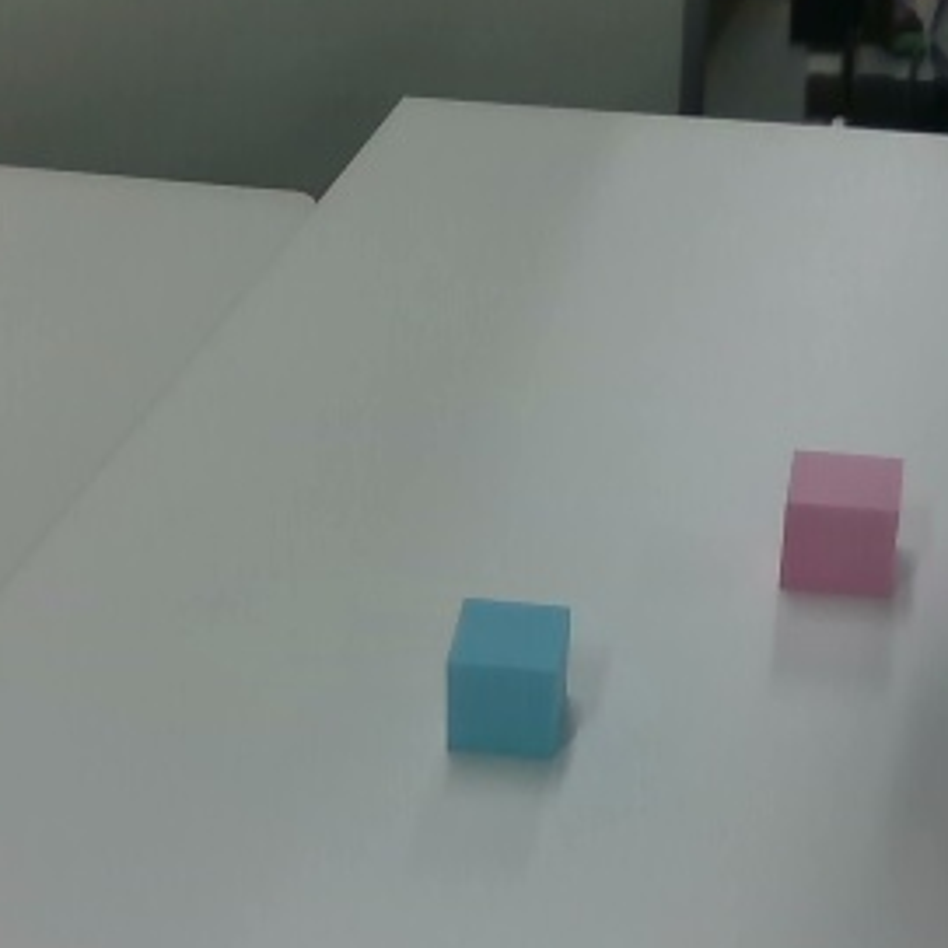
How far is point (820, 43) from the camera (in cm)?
99.7
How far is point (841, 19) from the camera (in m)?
0.986
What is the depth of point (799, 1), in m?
0.990
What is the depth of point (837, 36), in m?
0.991
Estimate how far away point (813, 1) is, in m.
1.013
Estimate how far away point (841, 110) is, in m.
1.038
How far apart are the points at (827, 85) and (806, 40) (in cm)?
3.5
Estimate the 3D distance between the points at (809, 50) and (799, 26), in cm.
2.5
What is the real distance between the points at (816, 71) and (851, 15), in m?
0.030
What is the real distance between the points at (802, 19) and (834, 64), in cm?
3.3
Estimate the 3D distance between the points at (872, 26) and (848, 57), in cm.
9.6
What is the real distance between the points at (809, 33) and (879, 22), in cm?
12.4
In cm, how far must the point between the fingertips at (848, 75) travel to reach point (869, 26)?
4.4
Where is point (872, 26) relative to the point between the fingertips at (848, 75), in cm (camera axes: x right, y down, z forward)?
1.9, -3.2, 2.4
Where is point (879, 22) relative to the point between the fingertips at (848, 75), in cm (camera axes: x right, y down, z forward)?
2.2, -3.3, 2.1
